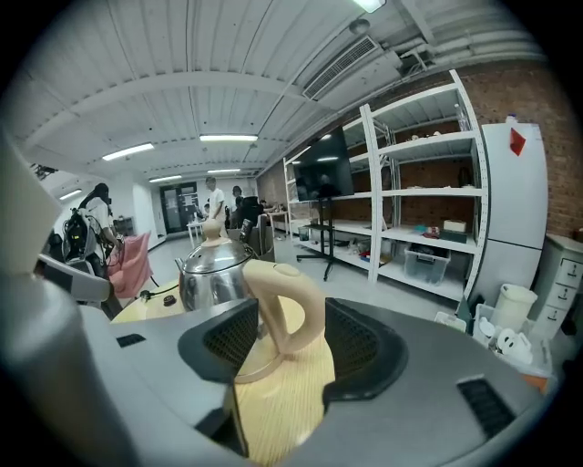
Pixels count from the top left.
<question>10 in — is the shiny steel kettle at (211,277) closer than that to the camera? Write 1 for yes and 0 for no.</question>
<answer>1</answer>
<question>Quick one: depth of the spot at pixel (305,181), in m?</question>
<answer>2.006 m</answer>
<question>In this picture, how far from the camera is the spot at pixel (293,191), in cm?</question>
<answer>319.7 cm</answer>
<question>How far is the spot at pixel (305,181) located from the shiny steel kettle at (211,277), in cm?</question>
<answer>205.9 cm</answer>
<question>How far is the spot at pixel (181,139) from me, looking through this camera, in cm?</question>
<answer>242.6 cm</answer>
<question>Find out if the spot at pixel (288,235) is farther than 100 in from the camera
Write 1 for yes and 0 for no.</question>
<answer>1</answer>
